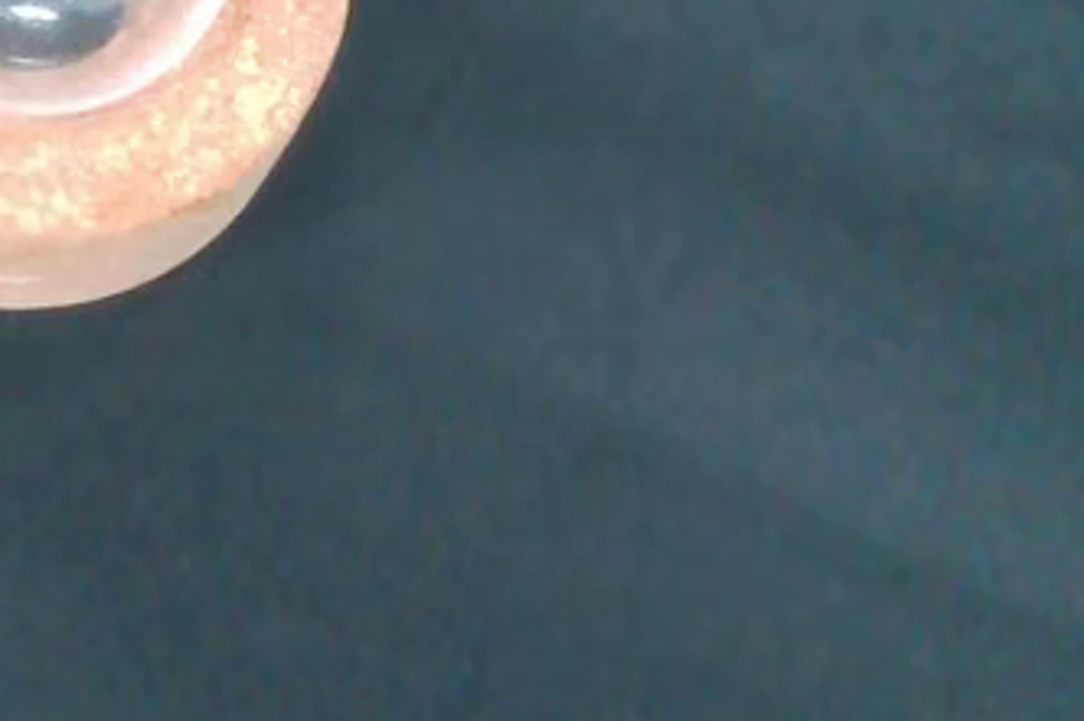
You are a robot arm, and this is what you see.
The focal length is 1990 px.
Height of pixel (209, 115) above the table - 29 mm
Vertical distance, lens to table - 242 mm
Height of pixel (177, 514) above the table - 0 mm
